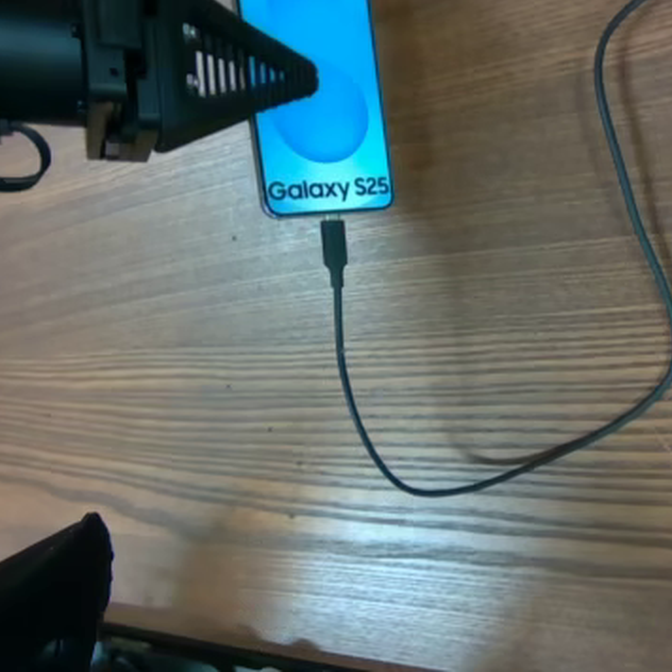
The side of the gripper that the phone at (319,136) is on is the left.
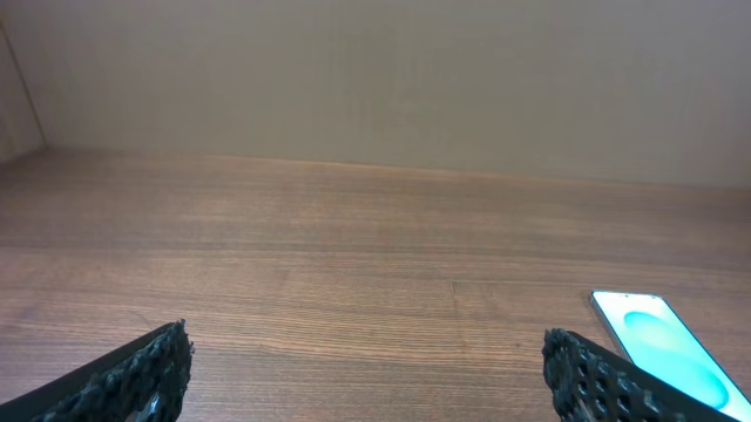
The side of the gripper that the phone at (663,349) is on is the right.
